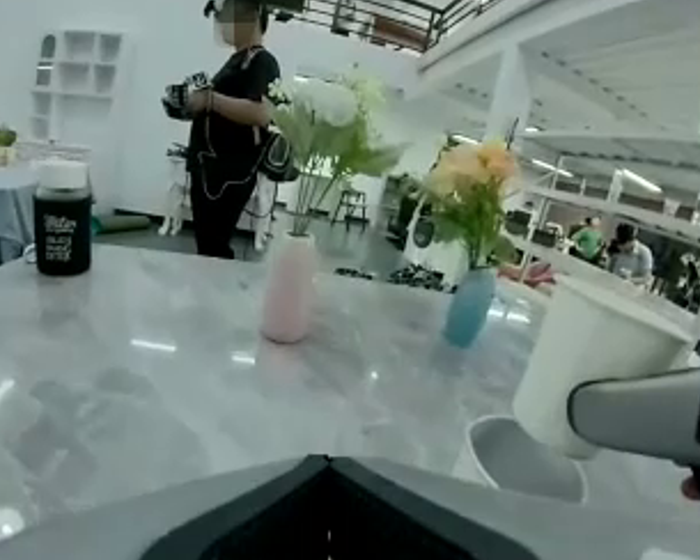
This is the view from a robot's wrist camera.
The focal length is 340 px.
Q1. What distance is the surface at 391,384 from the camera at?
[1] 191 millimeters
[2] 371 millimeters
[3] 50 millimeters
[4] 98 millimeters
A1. 2

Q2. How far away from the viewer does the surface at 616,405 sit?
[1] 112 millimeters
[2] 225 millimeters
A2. 1

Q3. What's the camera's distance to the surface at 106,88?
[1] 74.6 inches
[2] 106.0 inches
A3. 2

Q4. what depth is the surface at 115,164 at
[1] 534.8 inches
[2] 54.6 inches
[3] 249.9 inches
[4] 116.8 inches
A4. 4

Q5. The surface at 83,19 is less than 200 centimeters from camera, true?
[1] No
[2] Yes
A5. 1

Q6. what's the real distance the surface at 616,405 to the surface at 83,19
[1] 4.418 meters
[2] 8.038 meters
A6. 1

